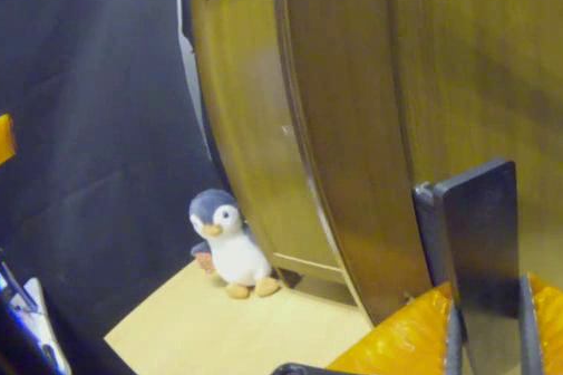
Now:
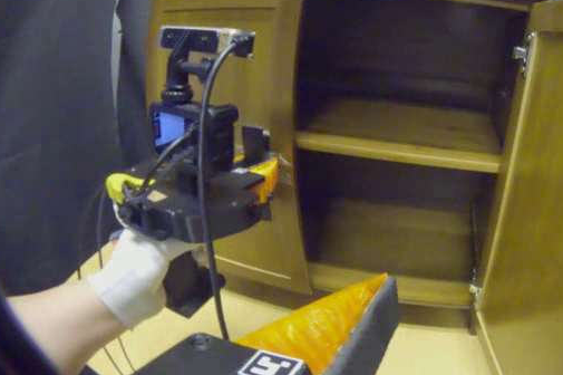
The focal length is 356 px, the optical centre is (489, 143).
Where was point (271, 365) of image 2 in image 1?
on the gripper
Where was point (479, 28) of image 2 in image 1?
out of view
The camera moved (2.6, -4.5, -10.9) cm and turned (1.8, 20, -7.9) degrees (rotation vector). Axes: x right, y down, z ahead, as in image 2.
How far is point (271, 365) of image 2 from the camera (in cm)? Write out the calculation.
In image 1: it moves with the camera, so can't triangulate
Estimated depth ≈ 6.3 cm
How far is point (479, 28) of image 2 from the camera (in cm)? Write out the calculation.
In image 1: out of view, so can't triangulate
Estimated depth ≈ 71.6 cm
